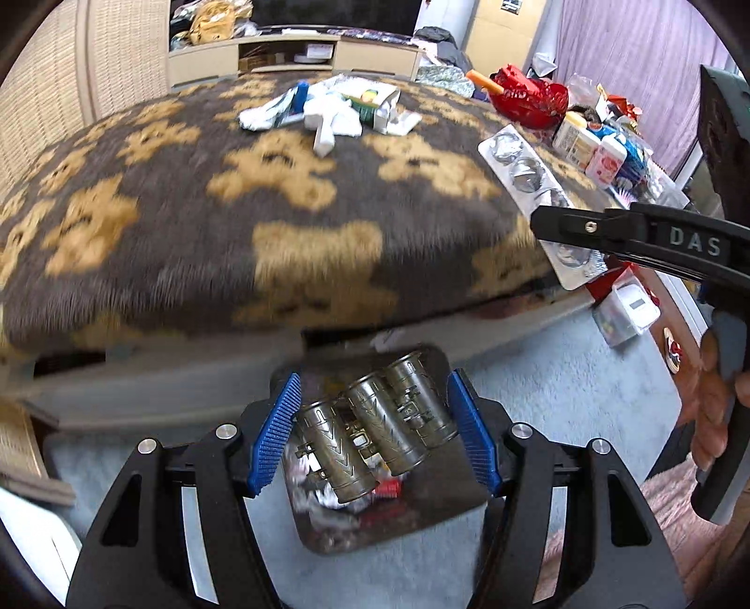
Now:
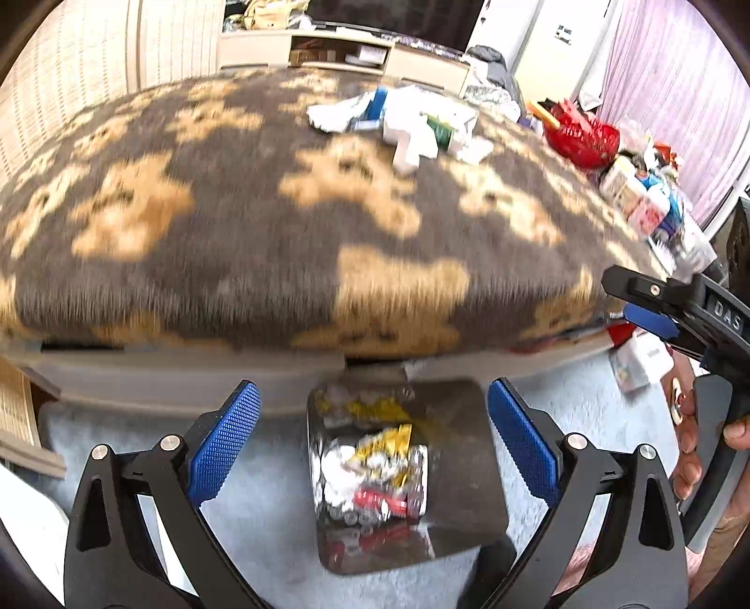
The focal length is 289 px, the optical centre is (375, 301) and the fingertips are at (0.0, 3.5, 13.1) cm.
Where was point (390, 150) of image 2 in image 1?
[312, 136]
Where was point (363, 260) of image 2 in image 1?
[275, 234]
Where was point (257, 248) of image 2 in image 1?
[187, 241]
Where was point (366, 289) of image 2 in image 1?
[280, 259]
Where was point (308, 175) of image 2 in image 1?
[234, 172]
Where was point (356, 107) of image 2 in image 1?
[281, 103]
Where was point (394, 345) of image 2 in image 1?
[331, 313]
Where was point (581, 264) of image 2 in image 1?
[516, 211]
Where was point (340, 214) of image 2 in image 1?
[259, 200]
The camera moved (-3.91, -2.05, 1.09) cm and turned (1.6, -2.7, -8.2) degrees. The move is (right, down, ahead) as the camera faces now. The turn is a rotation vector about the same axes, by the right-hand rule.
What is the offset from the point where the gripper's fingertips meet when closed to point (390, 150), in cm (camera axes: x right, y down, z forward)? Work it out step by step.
Same point in image 1: (312, 136)
Lens distortion: too large to triangulate
Depth: about 24.0 cm
Right of the camera: about 1.3 cm
Down from the camera: about -13.9 cm
From the fingertips = (right, down, depth) - fingertips = (1.3, -13.9, 24.0) - (0.0, 3.5, 13.1) = (1.3, -17.4, 10.9) cm
Between the fingers? no
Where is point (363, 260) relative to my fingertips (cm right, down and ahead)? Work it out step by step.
Same point in image 1: (275, 234)
Lens distortion: too large to triangulate
Depth: about 15.4 cm
Right of the camera = (x - centre x) * depth / focal length = (363 - 375) * 15.4 / 289 = -0.6 cm
Down from the camera = (y - centre y) * depth / focal length = (260 - 301) * 15.4 / 289 = -2.2 cm
From the fingertips = (right, down, depth) - fingertips = (-0.6, -2.2, 15.4) - (0.0, 3.5, 13.1) = (-0.6, -5.7, 2.3) cm
Between the fingers? no
